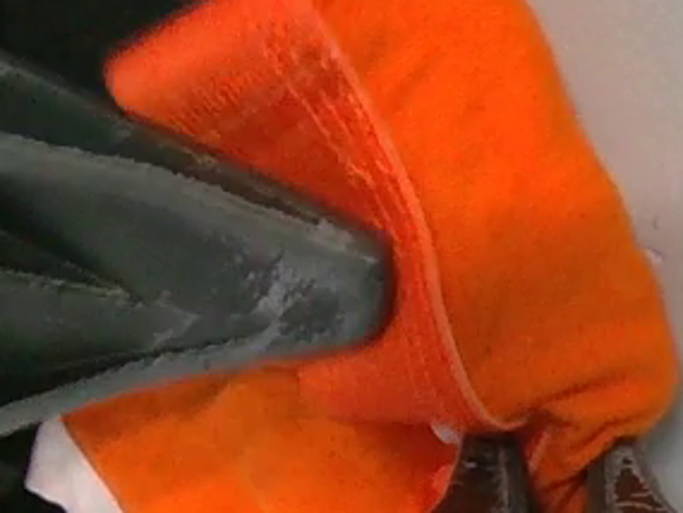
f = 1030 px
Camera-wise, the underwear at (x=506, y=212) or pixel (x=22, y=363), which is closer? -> underwear at (x=506, y=212)
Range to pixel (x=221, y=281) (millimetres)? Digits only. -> 127
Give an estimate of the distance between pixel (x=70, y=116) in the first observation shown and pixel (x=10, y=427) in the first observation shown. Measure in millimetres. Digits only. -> 52
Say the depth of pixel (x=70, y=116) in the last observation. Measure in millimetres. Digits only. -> 126
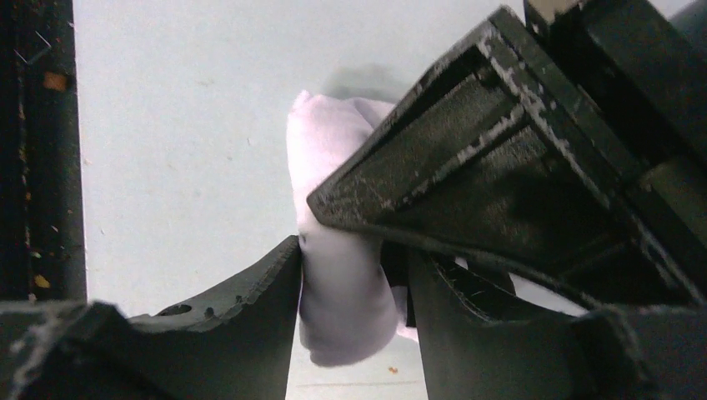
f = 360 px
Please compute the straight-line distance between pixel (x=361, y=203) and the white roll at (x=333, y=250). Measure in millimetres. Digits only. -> 22
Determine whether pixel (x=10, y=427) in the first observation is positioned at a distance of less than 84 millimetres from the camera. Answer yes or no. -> no
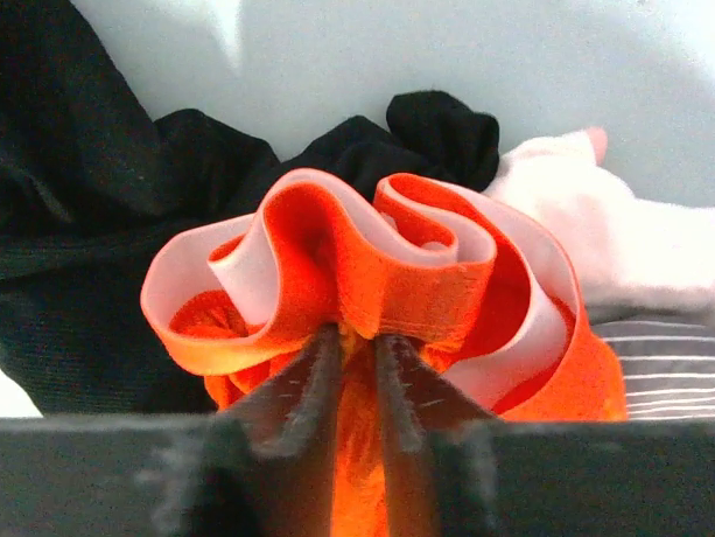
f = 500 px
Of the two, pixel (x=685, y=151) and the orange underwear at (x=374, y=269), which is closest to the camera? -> orange underwear at (x=374, y=269)
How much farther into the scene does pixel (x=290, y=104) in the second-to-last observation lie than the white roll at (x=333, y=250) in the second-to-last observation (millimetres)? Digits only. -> 35
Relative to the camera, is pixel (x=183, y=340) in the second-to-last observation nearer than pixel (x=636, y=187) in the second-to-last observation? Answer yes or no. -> yes
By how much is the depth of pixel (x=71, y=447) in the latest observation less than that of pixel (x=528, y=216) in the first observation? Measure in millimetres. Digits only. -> 88
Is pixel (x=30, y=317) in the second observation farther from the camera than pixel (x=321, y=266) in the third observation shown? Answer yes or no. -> no
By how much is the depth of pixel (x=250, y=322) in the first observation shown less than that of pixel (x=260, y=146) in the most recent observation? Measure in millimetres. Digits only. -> 42
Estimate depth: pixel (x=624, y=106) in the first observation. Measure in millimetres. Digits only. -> 124
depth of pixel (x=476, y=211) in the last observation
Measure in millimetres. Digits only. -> 125
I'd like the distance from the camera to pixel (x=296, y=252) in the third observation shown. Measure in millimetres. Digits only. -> 114
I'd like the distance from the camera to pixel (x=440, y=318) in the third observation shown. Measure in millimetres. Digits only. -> 116
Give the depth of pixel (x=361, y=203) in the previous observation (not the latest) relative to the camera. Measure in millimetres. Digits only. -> 120
